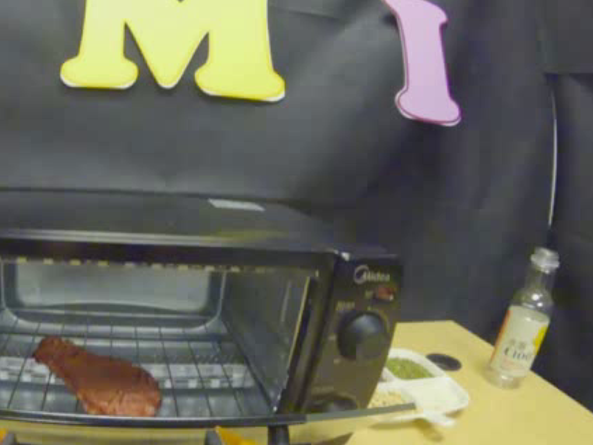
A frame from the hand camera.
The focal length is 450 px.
range the surface at column 468, row 127 to the surface at column 13, row 159:
842 mm.
range the surface at column 219, row 11 to the surface at column 330, row 139:
300 mm.
range the surface at column 83, row 323 to the surface at column 262, row 89:
496 mm.
estimated depth of the surface at column 330, row 139:
751 mm.
range to the surface at column 83, row 323:
410 mm.
depth reading for the surface at column 13, row 159:
547 mm.
